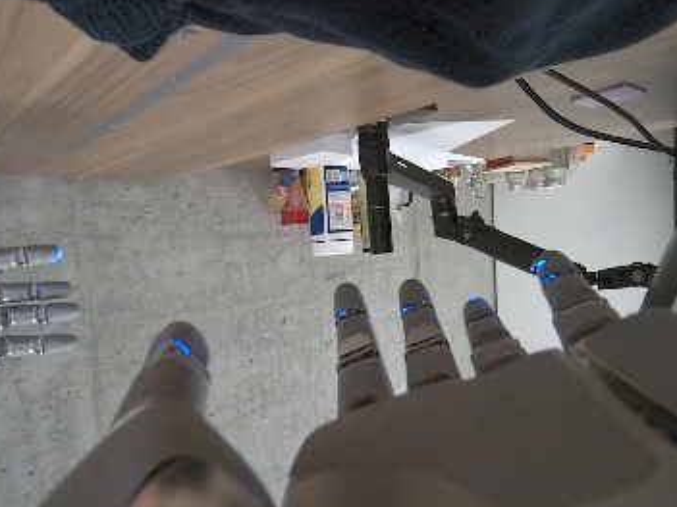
Between the surface at 22,382 and the surface at 232,39, the object deeper in the scene is the surface at 22,382.
A string stretched from the surface at 396,47 to the surface at 307,172 would measure 36.1 inches.
The distance between the lens and the surface at 110,272 is 34.4 inches.
The surface at 433,135 lies at a distance from the surface at 232,39 of about 23.8 inches.
When the surface at 433,135 and the surface at 307,172 are compared by distance to the camera, the closer is the surface at 433,135.
The camera sees the surface at 396,47 at a depth of 4.2 inches.
